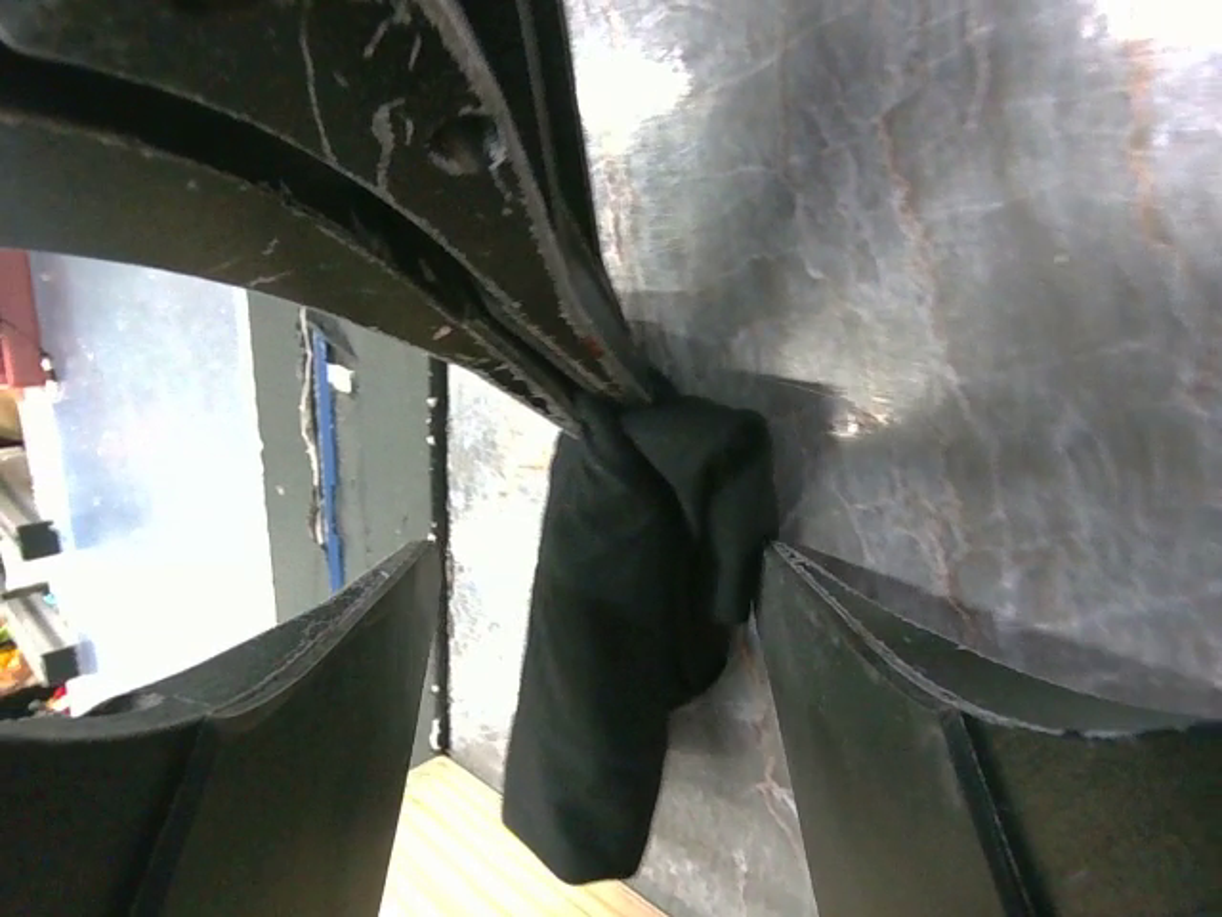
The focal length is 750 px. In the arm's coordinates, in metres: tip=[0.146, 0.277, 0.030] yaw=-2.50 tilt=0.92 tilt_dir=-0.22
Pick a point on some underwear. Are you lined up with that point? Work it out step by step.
Underwear: pixel (621, 690)
Where the gripper would land if lowered straight down: (597, 564)
Error right in the picture ≈ 0.007 m
Error up in the picture ≈ -0.024 m
Picture right, in the arm's axes = (cos(yaw), sin(yaw)) = (cos(-2.50), sin(-2.50)) = (-0.801, -0.598)
Picture up, in the arm's axes = (-sin(yaw), cos(yaw)) = (0.598, -0.801)
Move = error right · picture right + error up · picture up = 0.007 · (-0.801, -0.598) + (-0.024) · (0.598, -0.801) = (-0.020, 0.015) m
Target = tip + move = (0.146, 0.277) + (-0.020, 0.015) = (0.126, 0.292) m
Distance to move = √((-0.020)² + 0.015²) = 0.025 m
Lined up (within 0.02 m)? 0.025 ≥ 0.02, so no
